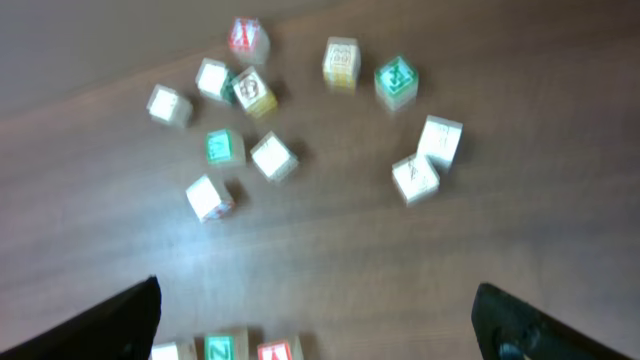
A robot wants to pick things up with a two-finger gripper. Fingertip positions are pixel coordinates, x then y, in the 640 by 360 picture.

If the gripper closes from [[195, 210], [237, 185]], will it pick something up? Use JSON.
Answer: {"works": true}

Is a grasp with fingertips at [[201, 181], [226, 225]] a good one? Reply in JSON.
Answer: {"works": true}

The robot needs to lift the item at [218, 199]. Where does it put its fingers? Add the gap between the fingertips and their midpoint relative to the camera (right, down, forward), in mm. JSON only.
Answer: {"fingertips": [[193, 228], [245, 180]], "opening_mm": 78, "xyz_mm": [-104, 27, 346]}

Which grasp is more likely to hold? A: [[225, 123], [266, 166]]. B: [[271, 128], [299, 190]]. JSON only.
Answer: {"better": "B", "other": "finger_hits_object"}

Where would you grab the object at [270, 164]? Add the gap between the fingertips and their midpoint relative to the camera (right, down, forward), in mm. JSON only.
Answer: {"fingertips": [[262, 179], [297, 143]], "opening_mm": 53, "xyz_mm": [-38, -18, 337]}

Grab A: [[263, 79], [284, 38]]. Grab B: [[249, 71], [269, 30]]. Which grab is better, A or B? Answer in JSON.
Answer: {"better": "B", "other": "slips"}

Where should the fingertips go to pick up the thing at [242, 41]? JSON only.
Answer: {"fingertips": [[232, 64], [279, 38]]}

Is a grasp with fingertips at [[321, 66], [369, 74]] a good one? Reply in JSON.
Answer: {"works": true}

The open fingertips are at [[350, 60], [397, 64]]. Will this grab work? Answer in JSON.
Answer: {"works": false, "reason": "finger_hits_object"}

